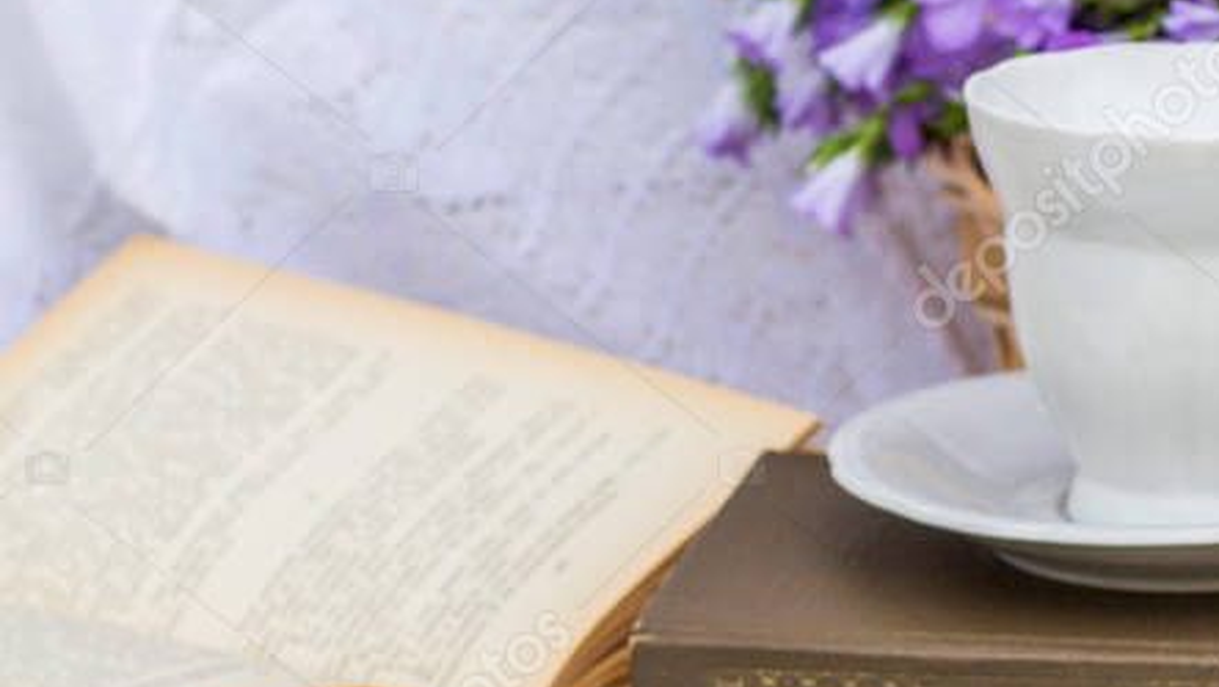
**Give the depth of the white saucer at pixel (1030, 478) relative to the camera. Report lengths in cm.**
about 93.1cm

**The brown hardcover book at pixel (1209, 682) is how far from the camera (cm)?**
about 86.4cm

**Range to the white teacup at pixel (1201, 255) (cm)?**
about 87.3cm

